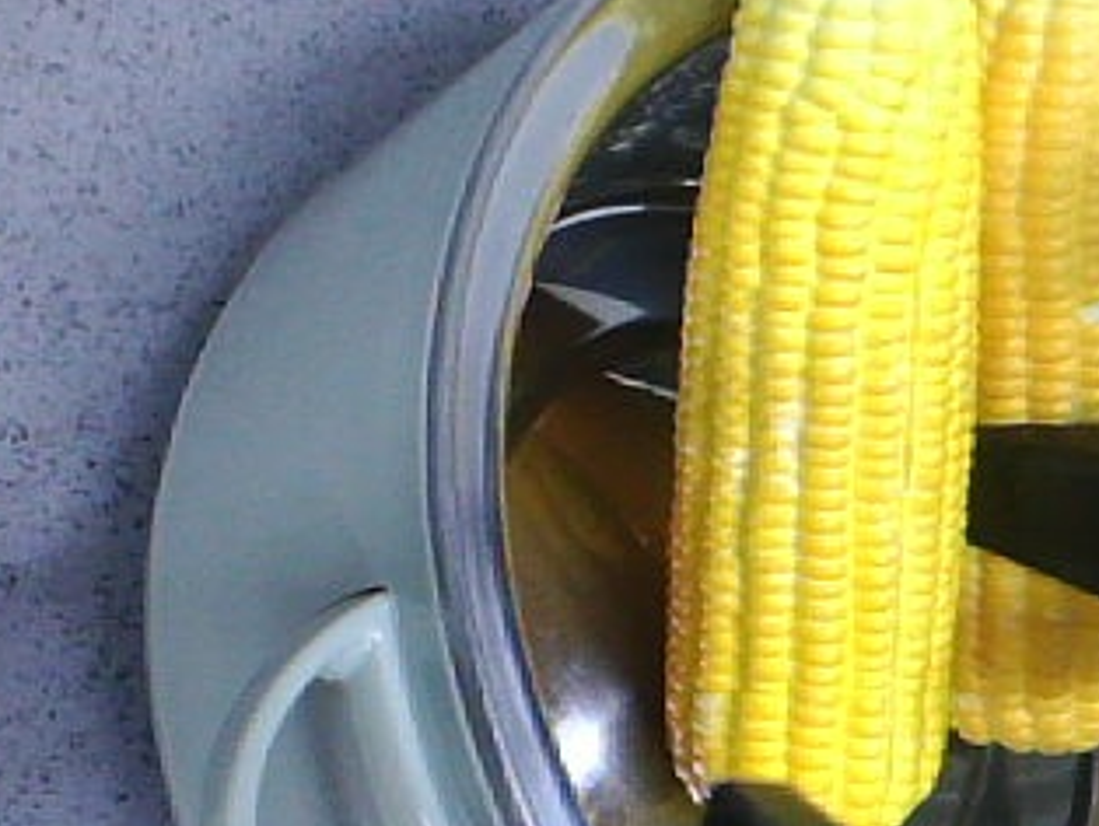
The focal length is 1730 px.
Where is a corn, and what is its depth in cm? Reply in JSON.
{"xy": [827, 271], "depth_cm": 26.5}
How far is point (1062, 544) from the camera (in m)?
0.29
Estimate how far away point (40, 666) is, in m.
0.34
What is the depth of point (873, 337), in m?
0.27
